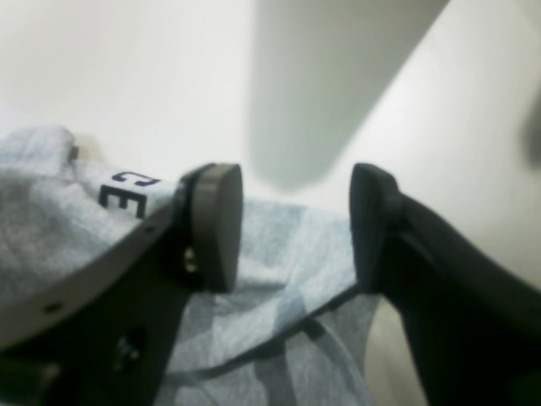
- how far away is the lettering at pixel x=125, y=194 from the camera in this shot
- 222 mm
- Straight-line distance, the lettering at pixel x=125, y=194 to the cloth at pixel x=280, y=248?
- 114 mm
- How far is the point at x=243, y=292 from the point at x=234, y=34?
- 201 mm
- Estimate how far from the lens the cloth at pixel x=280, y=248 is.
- 208 mm
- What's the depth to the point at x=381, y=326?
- 211 mm
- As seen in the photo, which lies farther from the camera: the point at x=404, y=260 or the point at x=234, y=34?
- the point at x=234, y=34
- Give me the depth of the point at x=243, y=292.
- 202 mm
